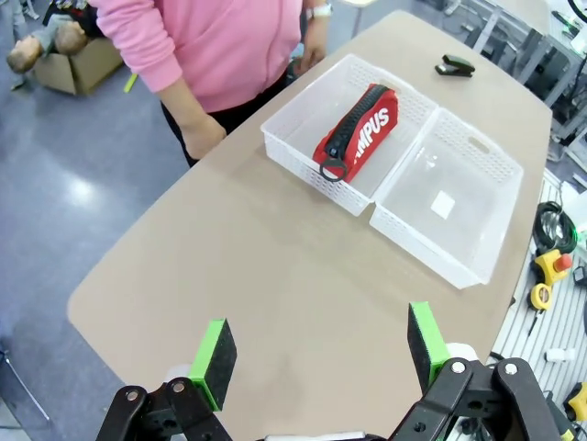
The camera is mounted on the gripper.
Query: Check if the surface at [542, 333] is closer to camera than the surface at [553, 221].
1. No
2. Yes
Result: 2. Yes
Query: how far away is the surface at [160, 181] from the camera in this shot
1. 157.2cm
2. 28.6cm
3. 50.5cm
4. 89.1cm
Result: 1. 157.2cm
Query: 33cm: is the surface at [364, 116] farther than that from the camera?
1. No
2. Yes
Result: 2. Yes
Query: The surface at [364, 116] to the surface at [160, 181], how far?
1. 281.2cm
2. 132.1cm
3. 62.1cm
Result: 2. 132.1cm
